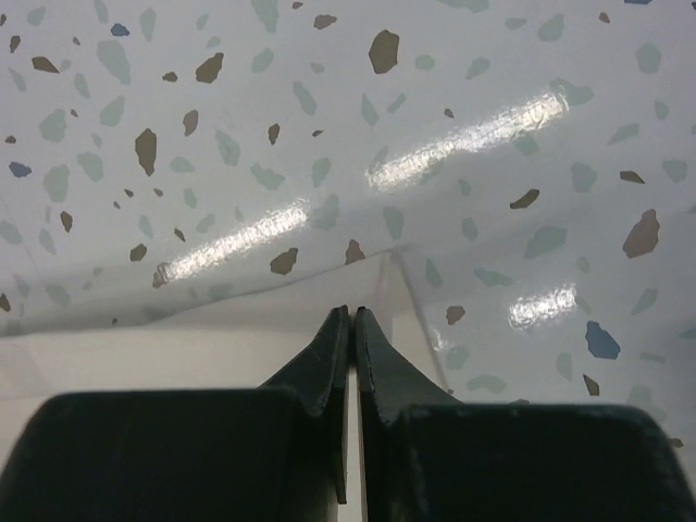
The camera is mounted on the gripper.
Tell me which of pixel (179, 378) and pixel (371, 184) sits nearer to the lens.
Pixel (371, 184)
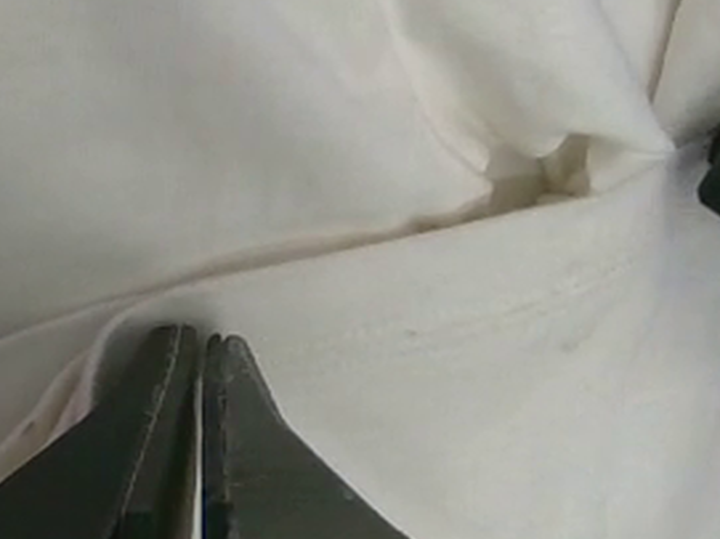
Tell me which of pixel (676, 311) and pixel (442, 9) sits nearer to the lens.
Pixel (442, 9)
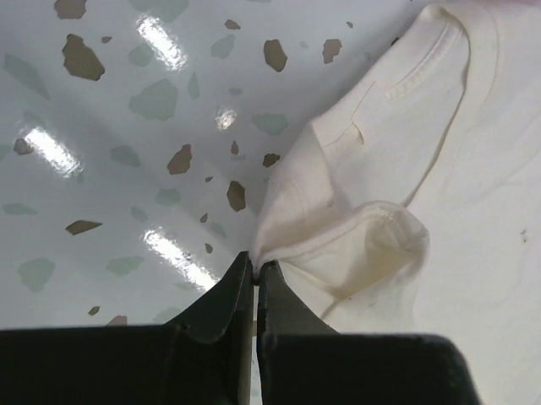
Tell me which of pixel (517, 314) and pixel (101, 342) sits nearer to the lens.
Pixel (101, 342)
